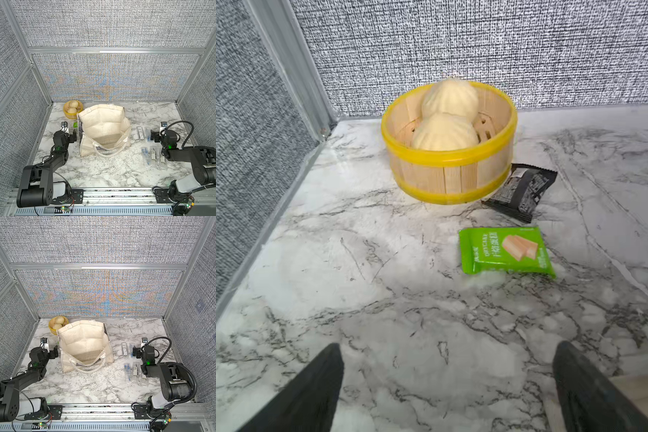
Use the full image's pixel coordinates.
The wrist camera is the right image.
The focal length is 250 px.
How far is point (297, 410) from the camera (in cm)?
6.5
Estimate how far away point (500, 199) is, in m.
0.26
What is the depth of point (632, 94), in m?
0.41
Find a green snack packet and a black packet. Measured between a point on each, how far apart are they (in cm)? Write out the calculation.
Green snack packet: at (505, 252), depth ≈ 22.3 cm
Black packet: at (522, 192), depth ≈ 25.7 cm
Gap in the image plane ≈ 5.9 cm
Depth gap = 25.7 − 22.3 = 3.4 cm
Total distance = √(gap in the image plane² + depth gap²) = √(5.9² + 3.4²) = 6.8 cm
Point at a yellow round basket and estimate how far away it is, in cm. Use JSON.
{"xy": [449, 178], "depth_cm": 25.9}
